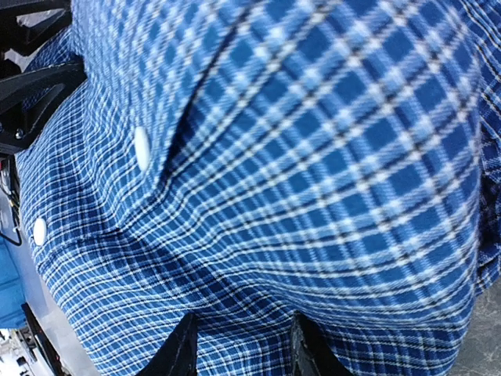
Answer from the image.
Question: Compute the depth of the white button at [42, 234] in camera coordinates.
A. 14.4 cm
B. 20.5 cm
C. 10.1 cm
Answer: C

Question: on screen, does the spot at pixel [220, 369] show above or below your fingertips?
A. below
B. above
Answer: A

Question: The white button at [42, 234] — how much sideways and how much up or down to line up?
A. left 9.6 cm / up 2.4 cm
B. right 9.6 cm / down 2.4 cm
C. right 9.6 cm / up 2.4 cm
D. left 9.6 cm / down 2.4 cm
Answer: A

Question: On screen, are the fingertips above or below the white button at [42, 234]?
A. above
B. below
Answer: B

